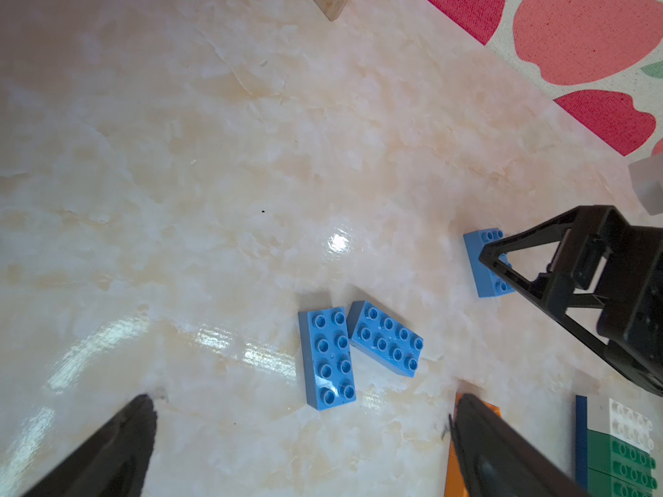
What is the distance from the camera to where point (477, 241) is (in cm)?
33.8

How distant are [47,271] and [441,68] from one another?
17.16 inches

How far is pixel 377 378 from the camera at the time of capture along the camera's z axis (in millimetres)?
271

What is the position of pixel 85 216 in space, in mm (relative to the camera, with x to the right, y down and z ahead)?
(-162, -20, 194)

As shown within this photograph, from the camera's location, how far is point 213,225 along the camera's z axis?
231mm

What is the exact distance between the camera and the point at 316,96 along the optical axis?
0.978 feet

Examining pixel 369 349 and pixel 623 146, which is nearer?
pixel 369 349

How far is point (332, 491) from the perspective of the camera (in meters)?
0.24

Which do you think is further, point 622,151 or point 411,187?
point 622,151

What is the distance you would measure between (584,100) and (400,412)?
0.55 meters

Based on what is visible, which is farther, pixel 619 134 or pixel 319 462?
pixel 619 134

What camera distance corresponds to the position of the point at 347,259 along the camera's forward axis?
280mm

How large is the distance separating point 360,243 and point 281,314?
94mm

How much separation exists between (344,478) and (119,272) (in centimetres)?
21.1

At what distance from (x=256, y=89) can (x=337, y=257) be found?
157 millimetres

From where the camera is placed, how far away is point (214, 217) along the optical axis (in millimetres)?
233

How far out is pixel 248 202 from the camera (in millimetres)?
248

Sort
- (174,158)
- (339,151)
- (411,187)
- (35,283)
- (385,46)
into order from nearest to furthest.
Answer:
1. (35,283)
2. (174,158)
3. (339,151)
4. (411,187)
5. (385,46)

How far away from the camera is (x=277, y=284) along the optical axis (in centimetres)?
24.7

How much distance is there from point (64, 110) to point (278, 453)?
0.27 metres

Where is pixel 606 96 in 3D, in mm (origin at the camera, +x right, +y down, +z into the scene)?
(422, -221, 509)

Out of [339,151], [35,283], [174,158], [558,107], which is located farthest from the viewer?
[558,107]

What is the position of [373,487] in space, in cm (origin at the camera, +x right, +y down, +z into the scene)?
(3.0, 16.9, 25.2)
